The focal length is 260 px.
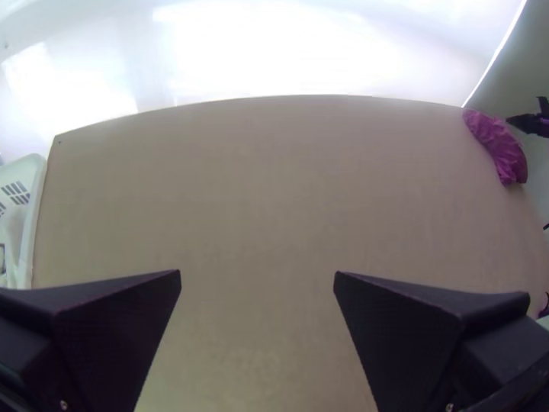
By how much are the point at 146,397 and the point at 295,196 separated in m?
0.338

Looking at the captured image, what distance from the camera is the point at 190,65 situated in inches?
23.01

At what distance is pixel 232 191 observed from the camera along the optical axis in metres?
0.372

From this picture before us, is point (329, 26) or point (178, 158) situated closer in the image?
point (178, 158)

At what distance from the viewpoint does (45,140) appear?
1.833 feet

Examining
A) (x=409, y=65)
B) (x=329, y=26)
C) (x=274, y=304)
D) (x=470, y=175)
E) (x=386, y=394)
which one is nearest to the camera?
(x=386, y=394)

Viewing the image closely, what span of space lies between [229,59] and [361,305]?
2.242 ft

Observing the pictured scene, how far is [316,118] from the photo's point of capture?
481mm

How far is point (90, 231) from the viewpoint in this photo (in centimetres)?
30.4

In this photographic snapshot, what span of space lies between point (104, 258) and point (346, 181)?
37.8 centimetres

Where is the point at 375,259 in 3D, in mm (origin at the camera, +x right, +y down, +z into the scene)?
(145, 75, 352)

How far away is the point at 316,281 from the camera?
32.4 cm

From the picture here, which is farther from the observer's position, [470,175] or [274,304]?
[470,175]

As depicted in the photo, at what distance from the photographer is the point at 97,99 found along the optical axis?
0.546 meters

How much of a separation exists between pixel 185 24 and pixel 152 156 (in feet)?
1.185

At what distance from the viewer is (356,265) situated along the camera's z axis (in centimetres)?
34.3

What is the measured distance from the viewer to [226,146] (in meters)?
0.413

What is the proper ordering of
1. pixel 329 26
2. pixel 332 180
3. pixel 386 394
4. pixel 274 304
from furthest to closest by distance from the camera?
pixel 329 26, pixel 332 180, pixel 274 304, pixel 386 394

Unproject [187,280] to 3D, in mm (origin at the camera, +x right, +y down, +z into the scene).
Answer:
(-105, 91, 299)

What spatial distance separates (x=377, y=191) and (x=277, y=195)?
0.557ft

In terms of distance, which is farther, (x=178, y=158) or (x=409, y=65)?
(x=409, y=65)

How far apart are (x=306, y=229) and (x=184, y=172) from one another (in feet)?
0.650

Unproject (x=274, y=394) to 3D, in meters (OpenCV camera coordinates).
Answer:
(0.004, 0.214, 0.245)
